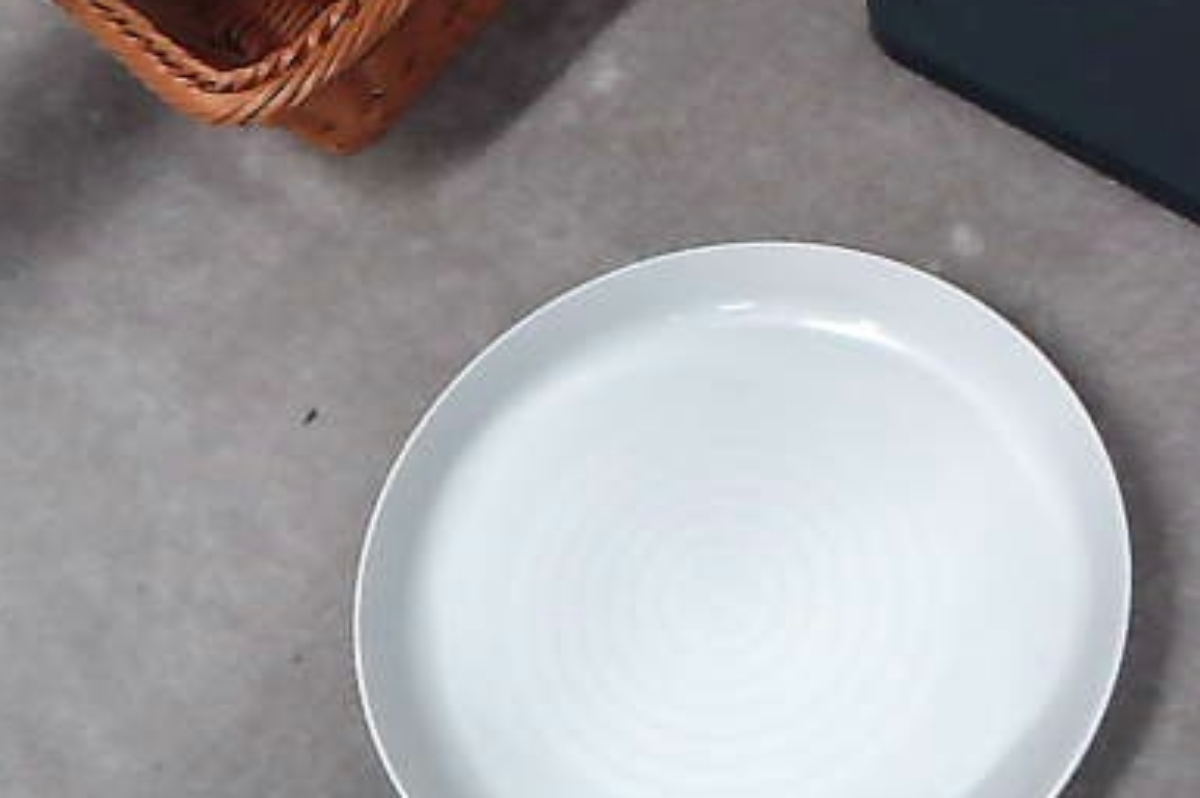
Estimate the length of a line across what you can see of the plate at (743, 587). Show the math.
Physical span ≈ 18.3 cm
Edge pixels: (356, 603), (1126, 603)
Span in the image = 1126 − 356 = 770 px
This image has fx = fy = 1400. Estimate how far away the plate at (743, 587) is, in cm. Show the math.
Depth = focal length × physical span ÷ span in the image = 1400 × 18.3 ÷ 770 = 33.3 cm
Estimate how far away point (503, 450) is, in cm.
38.5
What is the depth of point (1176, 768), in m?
0.305
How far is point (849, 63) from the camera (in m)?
0.400
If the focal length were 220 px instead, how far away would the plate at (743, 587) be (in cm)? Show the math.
Depth = focal length × physical span ÷ span in the image = 220 × 18.3 ÷ 770 = 5.2 cm
